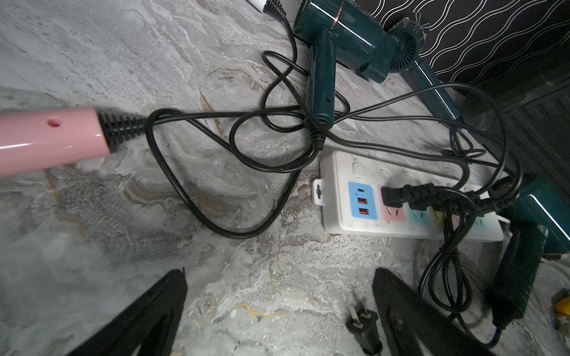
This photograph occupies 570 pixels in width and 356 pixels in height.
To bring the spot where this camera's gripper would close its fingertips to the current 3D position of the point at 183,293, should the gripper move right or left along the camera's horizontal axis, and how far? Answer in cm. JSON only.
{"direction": "left", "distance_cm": 4.7}

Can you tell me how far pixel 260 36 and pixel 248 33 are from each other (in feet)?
0.057

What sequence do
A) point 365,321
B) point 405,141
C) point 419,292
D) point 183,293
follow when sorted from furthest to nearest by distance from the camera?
point 405,141
point 419,292
point 365,321
point 183,293

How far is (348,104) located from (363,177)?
11.6 cm

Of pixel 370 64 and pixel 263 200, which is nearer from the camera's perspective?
pixel 263 200

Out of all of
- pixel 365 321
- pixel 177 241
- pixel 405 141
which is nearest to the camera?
pixel 177 241

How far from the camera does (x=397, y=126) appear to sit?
328 millimetres

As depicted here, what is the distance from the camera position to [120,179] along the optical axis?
0.494 ft

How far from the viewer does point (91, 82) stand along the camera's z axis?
164mm

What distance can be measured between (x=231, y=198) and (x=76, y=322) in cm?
11.6

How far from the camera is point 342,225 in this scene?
0.185m

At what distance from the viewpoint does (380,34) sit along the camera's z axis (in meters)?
0.280

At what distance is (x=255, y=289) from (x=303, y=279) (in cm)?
4.6

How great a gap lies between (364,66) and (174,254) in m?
0.330

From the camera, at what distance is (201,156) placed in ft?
0.594

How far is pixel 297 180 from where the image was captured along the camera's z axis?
21.5 centimetres

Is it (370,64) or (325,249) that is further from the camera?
(370,64)

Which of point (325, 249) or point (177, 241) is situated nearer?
point (177, 241)

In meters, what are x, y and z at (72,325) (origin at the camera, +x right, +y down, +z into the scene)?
(-0.124, 0.088, 0.118)

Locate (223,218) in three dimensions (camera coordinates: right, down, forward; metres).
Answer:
(-0.049, 0.041, 0.172)

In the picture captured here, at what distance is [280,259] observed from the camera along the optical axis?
0.180 metres

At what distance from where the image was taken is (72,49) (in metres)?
0.166

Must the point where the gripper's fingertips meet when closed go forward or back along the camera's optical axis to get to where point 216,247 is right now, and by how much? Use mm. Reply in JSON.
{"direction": "forward", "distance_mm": 67}

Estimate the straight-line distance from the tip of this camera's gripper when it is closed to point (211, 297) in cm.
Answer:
8.6

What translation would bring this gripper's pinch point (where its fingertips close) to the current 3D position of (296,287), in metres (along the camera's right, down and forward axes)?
(0.014, 0.049, 0.083)

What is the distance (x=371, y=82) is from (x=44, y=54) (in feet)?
1.287

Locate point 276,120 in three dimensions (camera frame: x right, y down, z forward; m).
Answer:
(-0.005, -0.051, 0.229)
